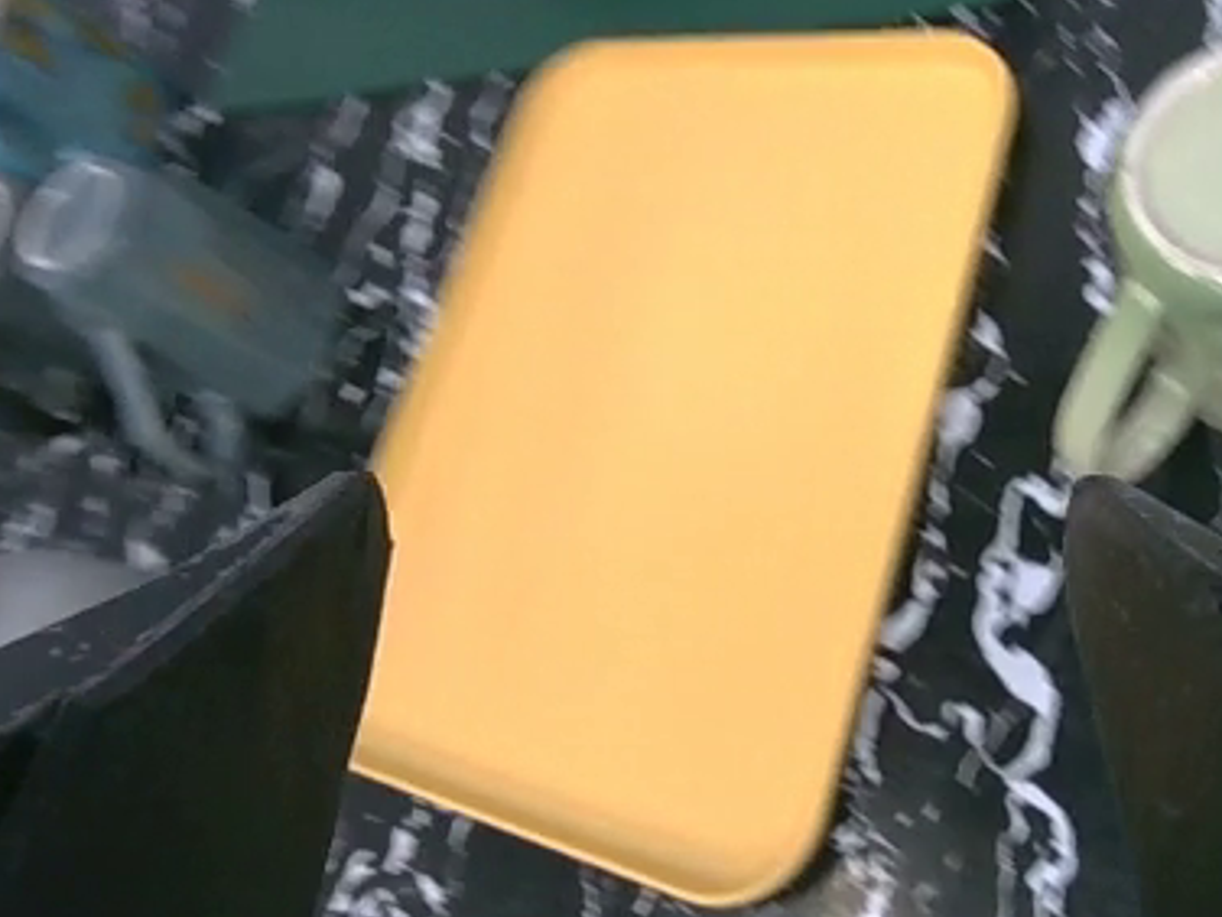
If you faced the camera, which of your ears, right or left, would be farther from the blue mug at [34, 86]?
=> left
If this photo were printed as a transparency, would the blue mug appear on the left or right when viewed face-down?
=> right
